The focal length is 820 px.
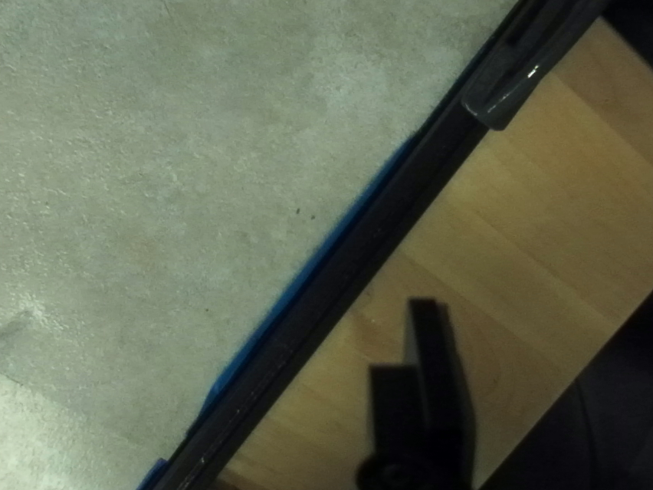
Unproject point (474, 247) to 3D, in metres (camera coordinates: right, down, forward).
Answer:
(0.072, 0.001, 0.395)

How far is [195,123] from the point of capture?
350 millimetres

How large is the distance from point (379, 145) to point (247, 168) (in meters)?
0.059

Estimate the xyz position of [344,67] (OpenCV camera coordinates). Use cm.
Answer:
(0.8, -7.5, 35.4)

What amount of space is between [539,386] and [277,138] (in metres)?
0.192

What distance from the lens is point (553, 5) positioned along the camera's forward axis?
1.105ft

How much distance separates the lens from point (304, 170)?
1.197 ft

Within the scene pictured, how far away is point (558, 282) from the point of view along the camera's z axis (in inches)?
16.11

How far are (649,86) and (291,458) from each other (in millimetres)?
251

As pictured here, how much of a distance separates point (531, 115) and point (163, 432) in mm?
230

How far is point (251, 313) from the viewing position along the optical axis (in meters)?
0.380

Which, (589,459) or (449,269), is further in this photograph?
(589,459)

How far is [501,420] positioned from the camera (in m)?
0.426

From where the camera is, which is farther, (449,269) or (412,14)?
(449,269)

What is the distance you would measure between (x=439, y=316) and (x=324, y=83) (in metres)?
0.236

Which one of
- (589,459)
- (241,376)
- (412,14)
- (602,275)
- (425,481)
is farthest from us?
(589,459)

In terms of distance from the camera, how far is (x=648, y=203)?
405 millimetres

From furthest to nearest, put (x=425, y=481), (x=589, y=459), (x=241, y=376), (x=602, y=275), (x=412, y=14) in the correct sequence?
1. (x=589, y=459)
2. (x=602, y=275)
3. (x=241, y=376)
4. (x=412, y=14)
5. (x=425, y=481)

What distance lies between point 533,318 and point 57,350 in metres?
0.231

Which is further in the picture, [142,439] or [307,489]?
[307,489]

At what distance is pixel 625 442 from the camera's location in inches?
47.23

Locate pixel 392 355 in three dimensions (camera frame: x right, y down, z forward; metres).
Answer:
(0.033, 0.055, 0.404)

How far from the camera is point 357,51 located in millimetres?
353
